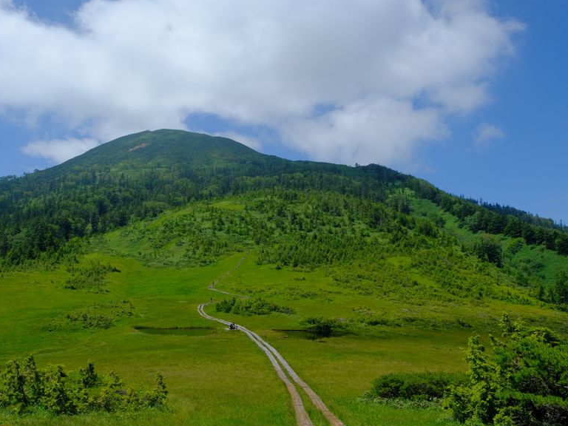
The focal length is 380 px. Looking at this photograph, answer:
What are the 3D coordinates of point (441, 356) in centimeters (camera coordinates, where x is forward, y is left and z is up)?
(6538, -2542, -2351)

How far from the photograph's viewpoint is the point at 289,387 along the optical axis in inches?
1382

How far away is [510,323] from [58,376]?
1121 inches

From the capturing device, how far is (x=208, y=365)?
1908 inches

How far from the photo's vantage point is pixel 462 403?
24396mm

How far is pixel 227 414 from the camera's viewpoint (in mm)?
25280

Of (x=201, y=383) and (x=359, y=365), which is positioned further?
(x=359, y=365)

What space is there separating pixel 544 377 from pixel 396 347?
56.4 m

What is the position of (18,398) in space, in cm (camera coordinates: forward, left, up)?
(2280, 1660, -1161)

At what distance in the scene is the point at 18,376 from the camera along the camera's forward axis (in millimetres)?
23048

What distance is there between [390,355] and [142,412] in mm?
49574

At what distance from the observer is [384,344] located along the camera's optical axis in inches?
2994

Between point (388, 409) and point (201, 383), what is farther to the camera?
point (201, 383)

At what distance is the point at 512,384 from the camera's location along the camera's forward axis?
816 inches

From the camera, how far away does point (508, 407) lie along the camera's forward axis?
2071 cm

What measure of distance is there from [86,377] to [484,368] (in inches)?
1126

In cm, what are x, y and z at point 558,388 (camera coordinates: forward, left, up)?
(1906, -1257, -814)

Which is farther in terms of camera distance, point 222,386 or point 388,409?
point 222,386

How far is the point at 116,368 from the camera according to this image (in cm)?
4745

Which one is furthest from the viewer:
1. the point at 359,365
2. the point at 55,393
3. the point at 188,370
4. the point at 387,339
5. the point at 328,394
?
the point at 387,339

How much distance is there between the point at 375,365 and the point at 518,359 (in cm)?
3621

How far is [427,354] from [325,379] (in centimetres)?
3216

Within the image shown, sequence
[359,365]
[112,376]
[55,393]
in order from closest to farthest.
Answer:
1. [55,393]
2. [112,376]
3. [359,365]
